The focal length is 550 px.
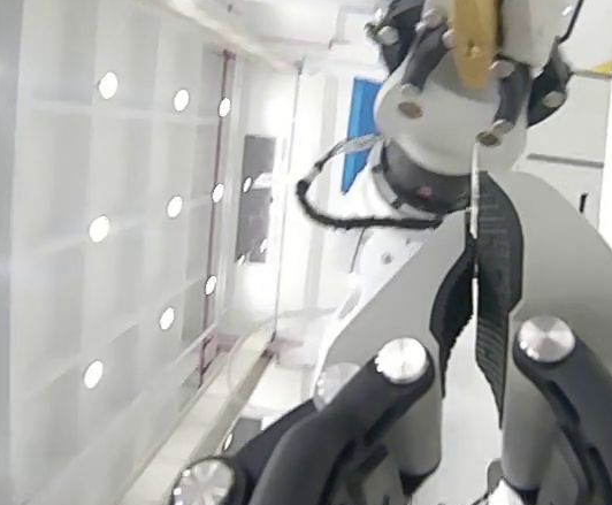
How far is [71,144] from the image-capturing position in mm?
4524

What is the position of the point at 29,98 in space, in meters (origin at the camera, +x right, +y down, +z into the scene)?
(-1.833, -1.049, 4.074)

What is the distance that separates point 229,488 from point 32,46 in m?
4.57

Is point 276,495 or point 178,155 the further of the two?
point 178,155

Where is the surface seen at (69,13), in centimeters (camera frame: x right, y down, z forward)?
(-169.6, -174.6, 428.3)

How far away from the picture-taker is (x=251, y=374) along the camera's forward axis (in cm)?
625.4

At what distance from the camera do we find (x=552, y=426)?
0.08 m

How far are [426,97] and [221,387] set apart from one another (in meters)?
6.16

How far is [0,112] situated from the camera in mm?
3878

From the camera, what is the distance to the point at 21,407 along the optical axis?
14.144ft

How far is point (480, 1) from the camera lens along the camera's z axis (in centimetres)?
16.3

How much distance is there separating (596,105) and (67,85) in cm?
379.5

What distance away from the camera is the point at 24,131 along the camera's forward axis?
4.08m

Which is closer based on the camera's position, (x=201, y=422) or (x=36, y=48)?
(x=36, y=48)

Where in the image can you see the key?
(477, 205)

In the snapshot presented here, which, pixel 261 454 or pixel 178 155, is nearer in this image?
pixel 261 454

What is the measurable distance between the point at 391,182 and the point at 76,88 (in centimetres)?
466.6

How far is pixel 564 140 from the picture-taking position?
204.6cm
